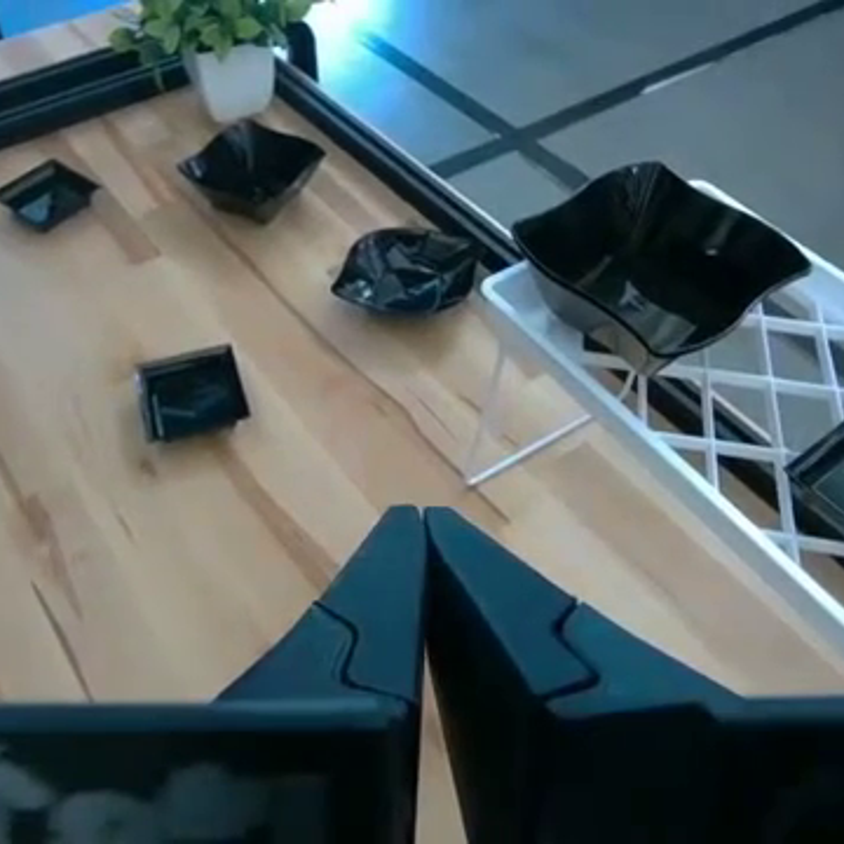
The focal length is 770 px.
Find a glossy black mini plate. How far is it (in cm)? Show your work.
Position in the image: (193, 402)
Edges: (141, 406), (241, 381)
Size in the image = sqrt((241 - 141)^2 + (406 - 381)^2) = 103 px
True size ≈ 6.2 cm
Depth = focal length * true size / size in the image = 770 * 6.2 / 103 = 46.3 cm
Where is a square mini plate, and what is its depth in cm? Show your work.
Position in the image: (48, 195)
Edges: (14, 215), (81, 175)
Size in the image = sqrt((81 - 14)^2 + (215 - 175)^2) = 78 px
True size ≈ 6.0 cm
Depth = focal length * true size / size in the image = 770 * 6.0 / 78 = 59.2 cm
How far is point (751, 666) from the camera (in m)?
0.38
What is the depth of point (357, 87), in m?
2.33
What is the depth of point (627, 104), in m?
2.26
